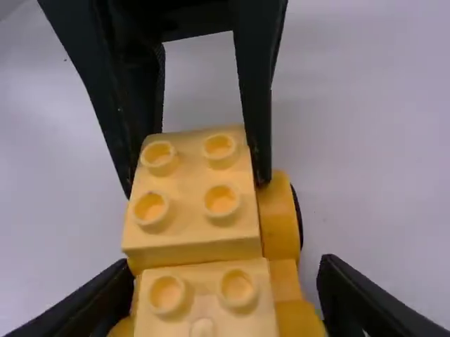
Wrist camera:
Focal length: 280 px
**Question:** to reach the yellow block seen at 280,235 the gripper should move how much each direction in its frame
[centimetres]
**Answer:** 1.5 cm right, 2.0 cm up, 0.5 cm back

